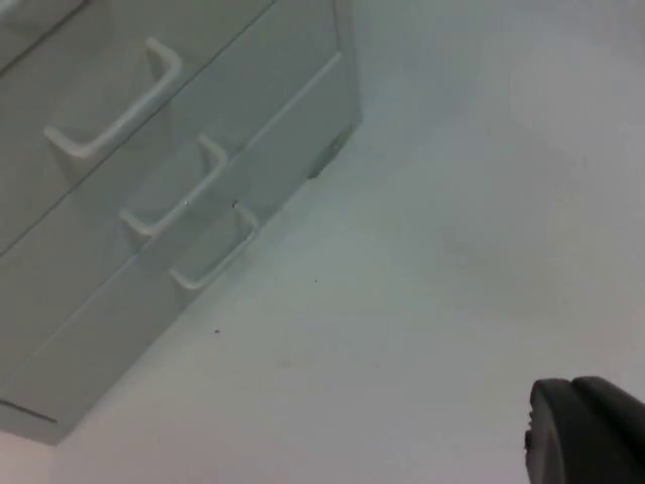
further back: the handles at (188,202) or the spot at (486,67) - the spot at (486,67)
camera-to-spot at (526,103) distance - 20.6 in
